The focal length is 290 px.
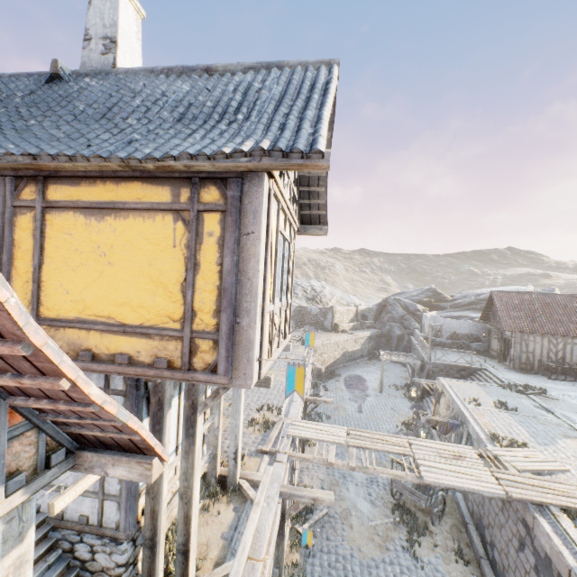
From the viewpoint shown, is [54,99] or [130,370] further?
[54,99]

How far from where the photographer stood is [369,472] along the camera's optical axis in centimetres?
852

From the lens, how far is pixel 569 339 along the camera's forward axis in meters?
21.0

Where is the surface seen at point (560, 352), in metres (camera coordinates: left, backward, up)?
(-19.90, -21.12, -4.72)

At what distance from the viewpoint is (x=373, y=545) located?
32.4ft

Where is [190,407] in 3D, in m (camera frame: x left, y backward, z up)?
(1.63, -4.82, -1.98)

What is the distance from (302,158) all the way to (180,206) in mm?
1855

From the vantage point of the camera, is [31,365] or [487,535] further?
[487,535]

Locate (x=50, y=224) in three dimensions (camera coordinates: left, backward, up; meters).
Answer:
(3.65, -4.42, 0.97)

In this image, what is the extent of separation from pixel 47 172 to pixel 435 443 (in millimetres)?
12611

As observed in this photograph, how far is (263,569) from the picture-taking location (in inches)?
217

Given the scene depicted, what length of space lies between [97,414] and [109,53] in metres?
8.10

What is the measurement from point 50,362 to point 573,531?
1070 centimetres

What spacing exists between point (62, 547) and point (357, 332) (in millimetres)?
34522

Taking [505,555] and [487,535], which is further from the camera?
[487,535]

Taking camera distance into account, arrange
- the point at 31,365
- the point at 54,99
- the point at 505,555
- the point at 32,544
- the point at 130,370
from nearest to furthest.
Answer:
the point at 31,365 → the point at 32,544 → the point at 130,370 → the point at 54,99 → the point at 505,555

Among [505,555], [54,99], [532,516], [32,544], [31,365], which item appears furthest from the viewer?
[505,555]

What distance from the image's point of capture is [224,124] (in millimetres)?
4637

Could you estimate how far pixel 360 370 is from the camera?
31453mm

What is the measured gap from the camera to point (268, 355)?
5.00m

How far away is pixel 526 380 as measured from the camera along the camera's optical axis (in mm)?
19453

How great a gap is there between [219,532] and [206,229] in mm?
6516

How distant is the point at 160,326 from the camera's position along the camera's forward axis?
13.7 ft
